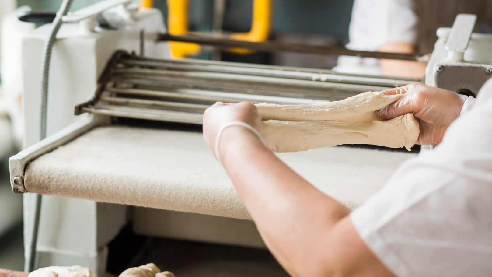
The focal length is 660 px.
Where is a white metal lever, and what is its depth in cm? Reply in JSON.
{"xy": [460, 36], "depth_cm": 124.1}
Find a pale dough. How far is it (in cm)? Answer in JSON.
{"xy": [335, 124], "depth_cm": 107.1}
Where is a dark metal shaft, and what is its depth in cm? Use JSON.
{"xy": [286, 47], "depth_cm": 151.4}
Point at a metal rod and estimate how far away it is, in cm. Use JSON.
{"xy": [271, 74], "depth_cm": 133.6}
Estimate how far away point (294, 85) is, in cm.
130.2
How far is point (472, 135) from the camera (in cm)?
79.7
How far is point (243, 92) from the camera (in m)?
1.264
